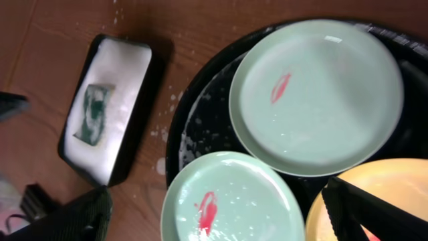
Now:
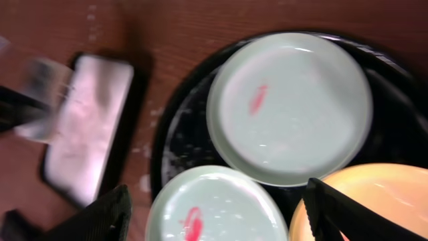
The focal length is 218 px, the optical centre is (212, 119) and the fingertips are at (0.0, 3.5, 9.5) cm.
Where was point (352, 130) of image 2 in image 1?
[380, 124]
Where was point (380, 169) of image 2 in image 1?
[408, 164]
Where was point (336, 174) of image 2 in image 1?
[360, 167]
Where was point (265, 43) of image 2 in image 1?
[293, 30]
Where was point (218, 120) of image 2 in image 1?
[238, 107]
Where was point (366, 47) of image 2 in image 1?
[403, 36]
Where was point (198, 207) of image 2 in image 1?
[213, 192]
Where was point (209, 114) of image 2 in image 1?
[229, 100]
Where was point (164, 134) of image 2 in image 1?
[184, 119]
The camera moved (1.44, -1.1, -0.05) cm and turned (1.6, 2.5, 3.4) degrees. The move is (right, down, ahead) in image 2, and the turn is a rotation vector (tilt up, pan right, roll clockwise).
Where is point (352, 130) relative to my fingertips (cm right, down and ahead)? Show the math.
Same point in image 1: (380, 124)
Lens distortion: small
Corrected for the turn = (380, 124) rotated by (-1.6, -2.5, -3.4) degrees = (366, 120)
Parallax in x = 366 - 352 = 14 px
Pixels from centre = 366 - 212 = 154 px
Depth = (focal length * move right - pixels from centre * move ahead) / parallax = (218 * 1.44 - 154 * (-0.05)) / 14 = (313.92 - (-7.7)) / 14 = 321.62 / 14 = 23.0 cm
Right of the camera ≈ 15.0 cm
Down from the camera ≈ 1.2 cm
Offset = (right, down, depth) - fingertips = (15.0, 1.2, 23.0) - (0.0, 3.5, 9.5) = (15.0, -2.3, 13.5) cm
If I closed now, would that point be between the fingertips? no
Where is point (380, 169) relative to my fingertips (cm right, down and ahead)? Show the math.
Same point in image 1: (408, 164)
Lens distortion: small
Corrected for the turn = (408, 164) rotated by (-1.6, -2.5, -3.4) degrees = (395, 157)
Parallax in x = 395 - 380 = 15 px
Pixels from centre = 395 - 212 = 183 px
Depth = (focal length * move right - pixels from centre * move ahead) / parallax = (218 * 1.44 - 183 * (-0.05)) / 15 = (313.92 - (-9.15)) / 15 = 323.07 / 15 = 21.5 cm
Right of the camera ≈ 16.8 cm
Down from the camera ≈ 5.0 cm
Offset = (right, down, depth) - fingertips = (16.8, 5.0, 21.5) - (0.0, 3.5, 9.5) = (16.8, 1.5, 12.0) cm
If I closed now, would that point be between the fingertips? no
